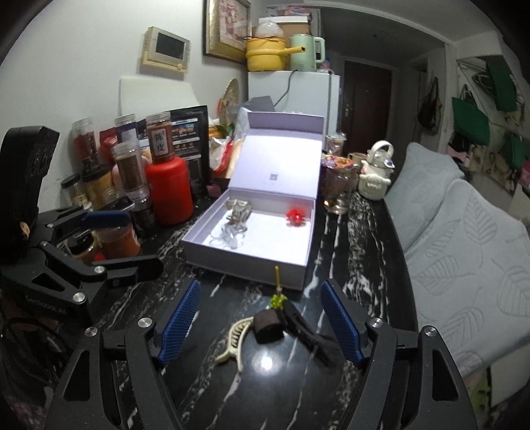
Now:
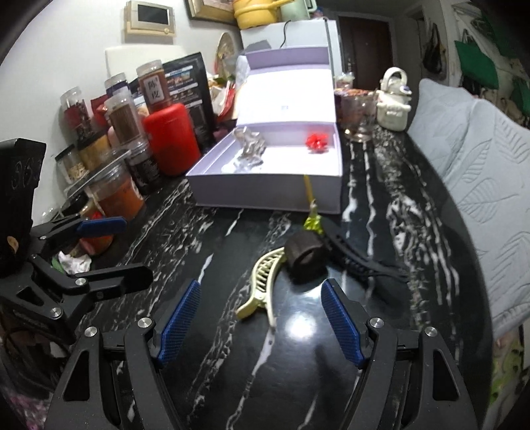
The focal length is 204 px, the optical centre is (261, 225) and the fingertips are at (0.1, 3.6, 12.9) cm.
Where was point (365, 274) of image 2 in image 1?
[311, 342]
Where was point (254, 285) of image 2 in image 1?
[230, 342]
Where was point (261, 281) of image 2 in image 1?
[234, 339]
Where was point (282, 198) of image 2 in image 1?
[257, 271]
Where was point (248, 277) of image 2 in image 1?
[225, 333]
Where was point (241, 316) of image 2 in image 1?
[218, 361]
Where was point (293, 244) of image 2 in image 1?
[259, 319]
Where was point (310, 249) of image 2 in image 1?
[271, 324]
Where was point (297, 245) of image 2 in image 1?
[262, 320]
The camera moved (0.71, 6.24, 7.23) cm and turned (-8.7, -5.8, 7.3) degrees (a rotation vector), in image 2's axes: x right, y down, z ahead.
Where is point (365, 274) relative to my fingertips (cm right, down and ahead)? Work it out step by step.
Match in image 1: (311, 342)
Lens distortion: too large to triangulate
Depth ≈ 18.2 cm
Right of the camera ≈ 10.5 cm
Down from the camera ≈ 4.9 cm
Offset = (right, down, depth) - fingertips = (10.5, 4.9, 18.2) - (0.1, 3.6, 12.9) = (10.4, 1.3, 5.3) cm
If I closed now, would that point be between the fingertips? no
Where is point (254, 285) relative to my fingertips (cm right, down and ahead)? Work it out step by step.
Match in image 1: (230, 342)
Lens distortion: too large to triangulate
Depth ≈ 17.9 cm
Right of the camera = (x - centre x) · depth / focal length = (254 - 261) · 17.9 / 204 = -0.6 cm
Down from the camera = (y - centre y) · depth / focal length = (285 - 225) · 17.9 / 204 = 5.3 cm
Offset = (right, down, depth) - fingertips = (-0.6, 5.3, 17.9) - (0.1, 3.6, 12.9) = (-0.7, 1.7, 5.0) cm
If I closed now, would that point be between the fingertips? no
